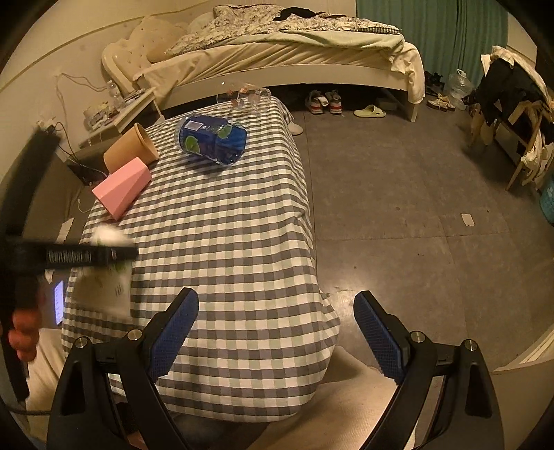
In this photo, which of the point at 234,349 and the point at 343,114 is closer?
the point at 234,349

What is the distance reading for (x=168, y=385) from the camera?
0.15 meters

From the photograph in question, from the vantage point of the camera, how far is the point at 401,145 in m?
1.05

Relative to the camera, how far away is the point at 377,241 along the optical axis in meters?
0.76

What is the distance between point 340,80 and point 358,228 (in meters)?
0.96

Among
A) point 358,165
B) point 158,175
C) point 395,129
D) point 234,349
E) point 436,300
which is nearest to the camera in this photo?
point 234,349

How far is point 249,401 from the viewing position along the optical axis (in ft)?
0.47

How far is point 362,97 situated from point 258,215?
1.63m

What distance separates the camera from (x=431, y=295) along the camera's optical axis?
61.4cm

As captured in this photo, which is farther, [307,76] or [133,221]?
[307,76]

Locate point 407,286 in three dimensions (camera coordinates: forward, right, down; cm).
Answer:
(65.3, 47.2, 19.6)

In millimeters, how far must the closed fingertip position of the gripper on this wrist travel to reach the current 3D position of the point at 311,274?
83

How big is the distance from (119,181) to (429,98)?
254.1 centimetres

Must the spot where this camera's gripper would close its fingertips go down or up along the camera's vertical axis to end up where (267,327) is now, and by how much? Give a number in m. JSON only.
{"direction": "down", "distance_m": 0.049}

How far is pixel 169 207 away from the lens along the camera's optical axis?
0.28 meters

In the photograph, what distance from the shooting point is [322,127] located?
1.20m

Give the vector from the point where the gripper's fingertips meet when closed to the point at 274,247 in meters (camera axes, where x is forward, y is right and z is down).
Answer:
(0.093, -0.004, -0.021)

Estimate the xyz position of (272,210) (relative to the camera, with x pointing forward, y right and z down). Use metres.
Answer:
(0.247, -0.005, -0.026)

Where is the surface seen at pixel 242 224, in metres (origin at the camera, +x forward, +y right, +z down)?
(0.244, -0.039, -0.010)

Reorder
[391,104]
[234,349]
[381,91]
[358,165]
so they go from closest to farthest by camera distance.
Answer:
[234,349] → [358,165] → [391,104] → [381,91]

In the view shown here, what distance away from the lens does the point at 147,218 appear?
27.3 cm

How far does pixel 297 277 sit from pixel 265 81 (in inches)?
52.05

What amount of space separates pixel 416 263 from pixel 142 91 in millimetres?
1710

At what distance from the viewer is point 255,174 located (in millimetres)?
284

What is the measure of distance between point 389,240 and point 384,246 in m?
0.04

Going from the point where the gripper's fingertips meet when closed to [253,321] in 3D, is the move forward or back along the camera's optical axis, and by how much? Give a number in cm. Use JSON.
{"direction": "forward", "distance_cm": 5.5}

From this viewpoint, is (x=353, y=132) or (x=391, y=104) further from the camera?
(x=391, y=104)
